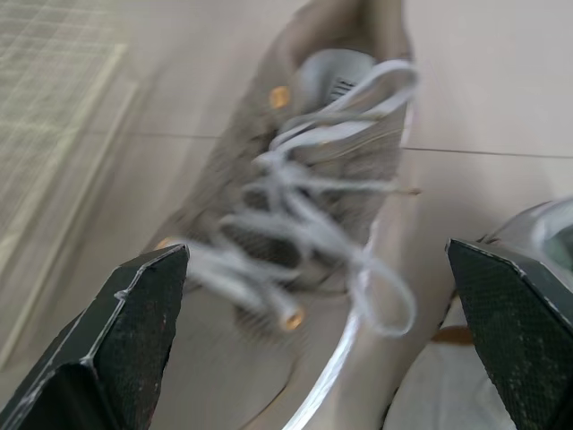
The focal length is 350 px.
Input: What's the length of the vector from the spot at (186, 143) to the tan sneaker at (349, 152)? I need it in inches. Format: JSON
Output: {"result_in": 5.4}
Input: Using depth, how far is the spot at (23, 176) from the spot at (326, 17)? I need it in inches. Format: JSON
Output: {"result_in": 8.2}
Input: For this image, determine the depth of the tan sneaker at (349, 152). I need it in inches. Format: JSON
Output: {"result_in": 5.5}
Input: What's the camera depth reading for the spot at (23, 176)? I need it in inches. Format: JSON
Output: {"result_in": 8.7}
Input: What distance separates the spot at (174, 88) from the spot at (239, 180)? I need it in inches. Format: JSON
Output: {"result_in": 6.3}
Input: Hey, which is nearer the camera, the spot at (174, 88) or the spot at (182, 256)? Format: JSON
Output: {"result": "spot at (182, 256)"}
